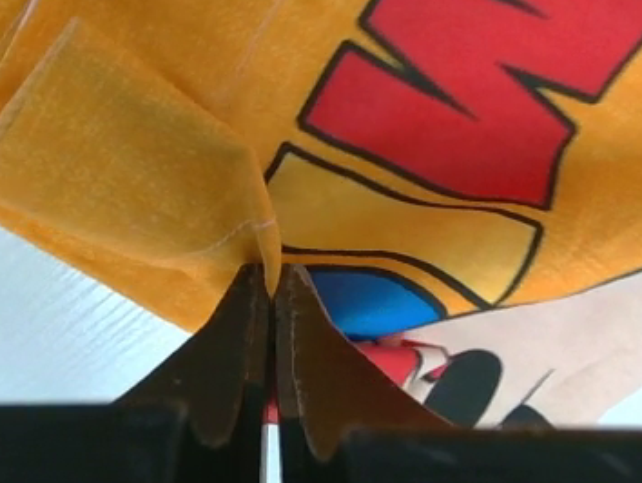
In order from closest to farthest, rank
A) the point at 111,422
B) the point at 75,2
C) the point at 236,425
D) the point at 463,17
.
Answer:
the point at 111,422
the point at 236,425
the point at 75,2
the point at 463,17

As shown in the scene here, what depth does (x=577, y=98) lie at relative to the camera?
0.193 m

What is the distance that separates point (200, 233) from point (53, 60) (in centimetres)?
4.7

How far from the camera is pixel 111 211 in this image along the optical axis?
0.148 metres

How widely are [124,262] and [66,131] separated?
0.050 meters

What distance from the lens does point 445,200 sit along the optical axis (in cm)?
19.8

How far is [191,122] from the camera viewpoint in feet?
0.486

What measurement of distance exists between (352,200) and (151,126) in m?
0.064

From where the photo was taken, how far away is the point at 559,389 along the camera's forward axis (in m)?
0.254

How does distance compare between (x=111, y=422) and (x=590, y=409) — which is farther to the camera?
(x=590, y=409)

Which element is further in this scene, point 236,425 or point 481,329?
point 481,329

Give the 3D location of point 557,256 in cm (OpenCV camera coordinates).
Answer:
(6.3, 0.4, 19.6)

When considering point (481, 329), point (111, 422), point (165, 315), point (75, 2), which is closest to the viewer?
point (111, 422)

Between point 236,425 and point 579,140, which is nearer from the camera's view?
point 236,425

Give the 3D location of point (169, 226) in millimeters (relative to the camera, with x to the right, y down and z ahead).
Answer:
(-33, -3, 151)

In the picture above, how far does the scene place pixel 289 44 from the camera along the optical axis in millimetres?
162

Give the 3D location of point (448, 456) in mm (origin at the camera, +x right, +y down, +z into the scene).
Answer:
(6, 10, 34)

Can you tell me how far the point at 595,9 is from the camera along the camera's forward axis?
180mm

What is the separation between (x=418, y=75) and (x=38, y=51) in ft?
0.295

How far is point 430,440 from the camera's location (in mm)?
34

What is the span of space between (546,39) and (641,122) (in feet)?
0.139

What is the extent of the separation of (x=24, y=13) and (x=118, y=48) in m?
0.021

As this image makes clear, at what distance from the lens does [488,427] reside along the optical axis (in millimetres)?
35
